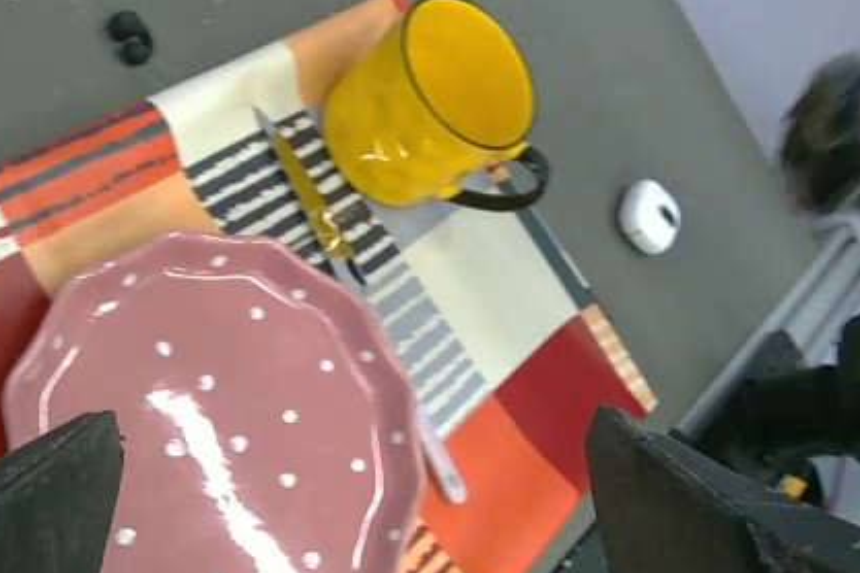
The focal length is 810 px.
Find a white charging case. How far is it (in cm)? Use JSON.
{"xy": [648, 215], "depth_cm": 57.6}
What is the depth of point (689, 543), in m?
0.103
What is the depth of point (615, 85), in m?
0.639
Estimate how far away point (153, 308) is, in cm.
36.1
